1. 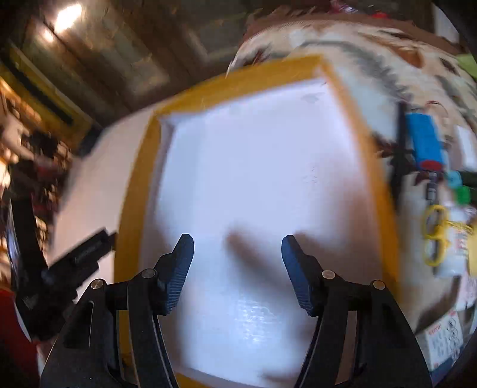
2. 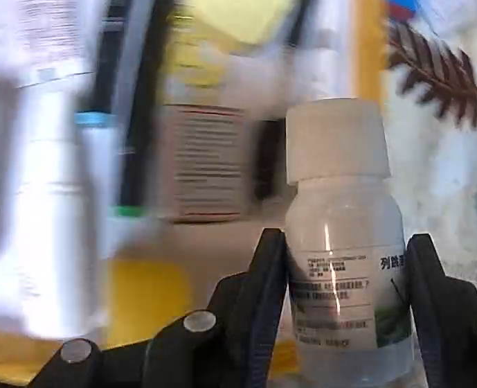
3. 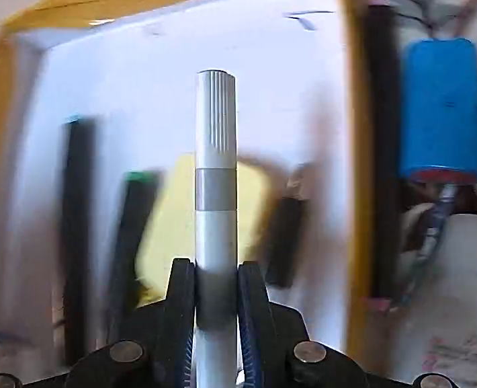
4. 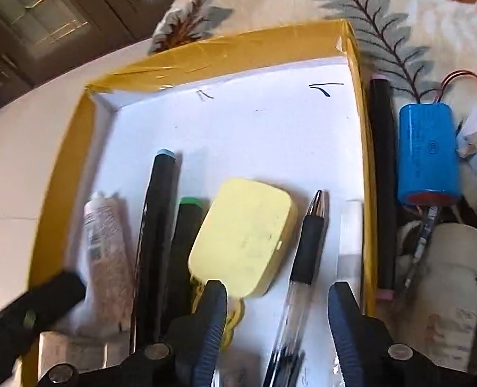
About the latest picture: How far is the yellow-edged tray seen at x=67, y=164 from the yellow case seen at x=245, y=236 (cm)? Around 17.3 centimetres, point to point.
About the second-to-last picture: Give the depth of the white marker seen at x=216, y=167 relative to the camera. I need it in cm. 11.6 centimetres or so.
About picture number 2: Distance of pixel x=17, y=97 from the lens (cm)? Around 17.2 centimetres.
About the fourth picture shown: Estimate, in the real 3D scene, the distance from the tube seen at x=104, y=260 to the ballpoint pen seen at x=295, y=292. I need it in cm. Around 13.5 centimetres, point to point.
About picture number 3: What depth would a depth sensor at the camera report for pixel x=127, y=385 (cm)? It's about 7.7 centimetres away.
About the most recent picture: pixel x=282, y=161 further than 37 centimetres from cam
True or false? False.
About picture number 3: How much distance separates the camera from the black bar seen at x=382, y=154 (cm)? That's 16.3 centimetres.
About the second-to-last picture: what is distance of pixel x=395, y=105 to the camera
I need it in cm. 16.6 centimetres, roughly.
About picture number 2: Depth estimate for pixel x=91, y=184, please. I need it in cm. I'd say 18.7 centimetres.
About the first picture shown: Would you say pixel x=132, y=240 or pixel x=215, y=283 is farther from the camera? My answer is pixel x=132, y=240.
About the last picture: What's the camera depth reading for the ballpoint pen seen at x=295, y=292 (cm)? I'd say 16.2 centimetres.
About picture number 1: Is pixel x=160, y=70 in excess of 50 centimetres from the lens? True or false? True.
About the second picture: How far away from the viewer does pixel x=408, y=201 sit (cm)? Close to 24.5 centimetres.
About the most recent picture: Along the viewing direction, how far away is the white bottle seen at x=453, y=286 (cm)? Roughly 12.0 centimetres from the viewpoint.
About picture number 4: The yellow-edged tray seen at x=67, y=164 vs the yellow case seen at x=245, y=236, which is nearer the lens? The closer one is the yellow case.
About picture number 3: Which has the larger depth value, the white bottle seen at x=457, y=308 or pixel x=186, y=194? Farther: pixel x=186, y=194
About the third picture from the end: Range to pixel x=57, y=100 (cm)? It's roughly 18.1 centimetres from the lens.
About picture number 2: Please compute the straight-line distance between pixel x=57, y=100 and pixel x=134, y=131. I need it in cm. The distance is about 4.0 centimetres.
